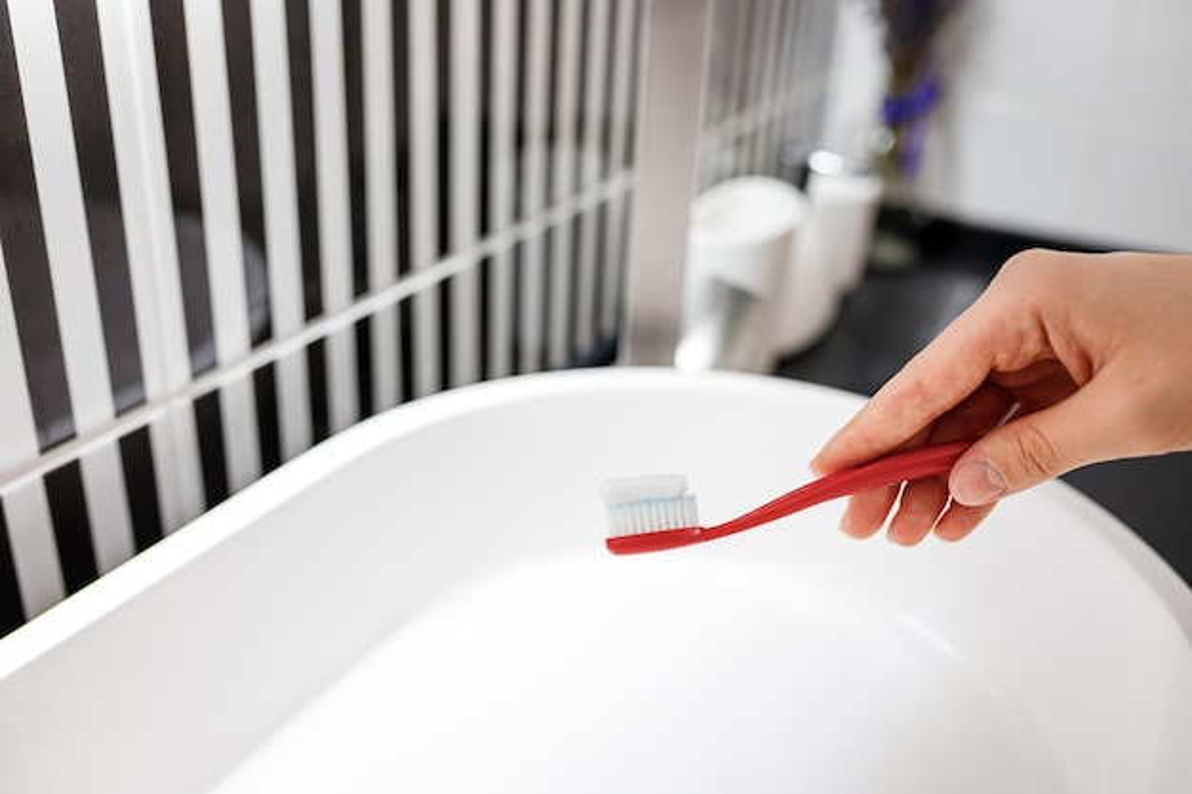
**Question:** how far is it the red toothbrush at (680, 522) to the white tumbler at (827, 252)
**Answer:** About 49.9 centimetres.

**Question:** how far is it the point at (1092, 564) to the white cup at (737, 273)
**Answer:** About 33.8 centimetres.

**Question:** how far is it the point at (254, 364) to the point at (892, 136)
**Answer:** About 59.6 centimetres.

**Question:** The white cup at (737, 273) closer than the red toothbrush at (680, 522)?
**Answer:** No.

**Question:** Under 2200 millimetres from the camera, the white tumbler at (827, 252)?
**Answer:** Yes.

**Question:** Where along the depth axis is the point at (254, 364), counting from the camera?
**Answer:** About 65.9 centimetres.

